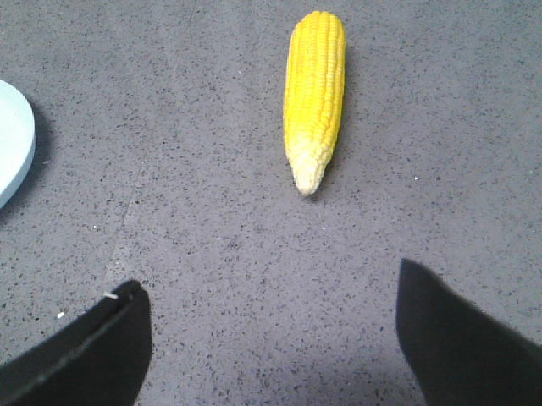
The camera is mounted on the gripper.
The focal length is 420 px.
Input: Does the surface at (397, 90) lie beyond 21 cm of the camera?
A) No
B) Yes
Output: B
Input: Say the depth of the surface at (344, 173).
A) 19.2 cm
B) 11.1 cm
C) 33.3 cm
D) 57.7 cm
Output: C
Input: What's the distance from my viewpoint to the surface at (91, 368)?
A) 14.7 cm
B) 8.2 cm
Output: B
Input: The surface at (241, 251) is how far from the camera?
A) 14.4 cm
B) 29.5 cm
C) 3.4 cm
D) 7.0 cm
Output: B
